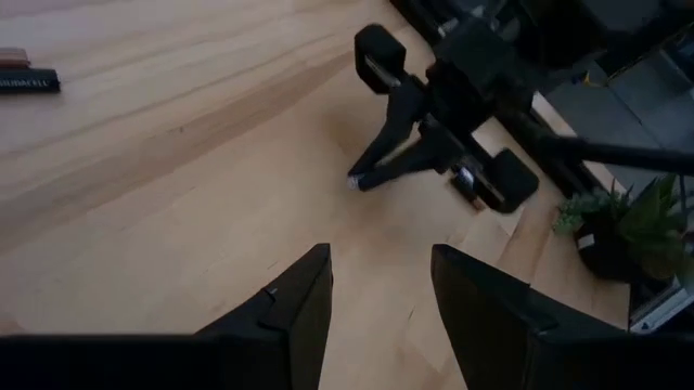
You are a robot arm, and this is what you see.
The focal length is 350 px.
Q: I need the actual distance from the spot at pixel (553, 361) to the spot at pixel (88, 187), not the on-screen one. Measure in mm.
A: 246 millimetres
Q: the spot at pixel (553, 361) further from lens than the spot at pixel (88, 187)
A: no
Q: What distance is the spot at pixel (390, 289) from the camera at? Measure in mm.
A: 283 millimetres
Q: Between the spot at pixel (549, 118) and the spot at pixel (620, 87), what's closest to the camera?
A: the spot at pixel (549, 118)
Q: what is distance between the spot at pixel (549, 118) and the spot at pixel (495, 160)
Measure in mm.
A: 385 millimetres
